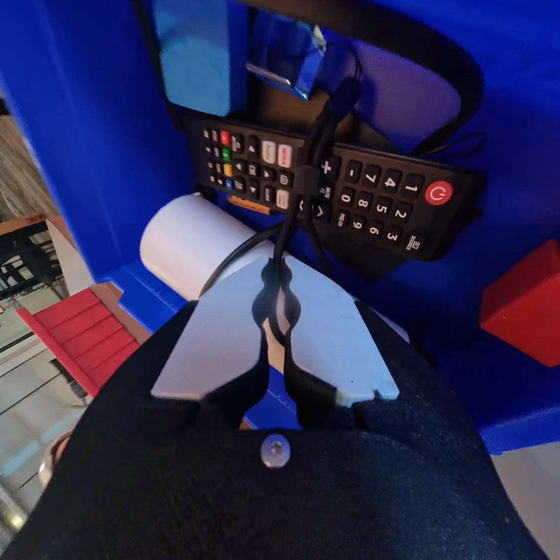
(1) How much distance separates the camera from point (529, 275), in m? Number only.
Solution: 0.11
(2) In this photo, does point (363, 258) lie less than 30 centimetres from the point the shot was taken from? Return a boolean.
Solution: true
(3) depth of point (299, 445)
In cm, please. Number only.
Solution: 5
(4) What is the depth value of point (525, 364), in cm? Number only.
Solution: 13
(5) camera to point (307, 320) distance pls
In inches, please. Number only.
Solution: 3
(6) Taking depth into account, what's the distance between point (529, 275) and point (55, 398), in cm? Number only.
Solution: 703
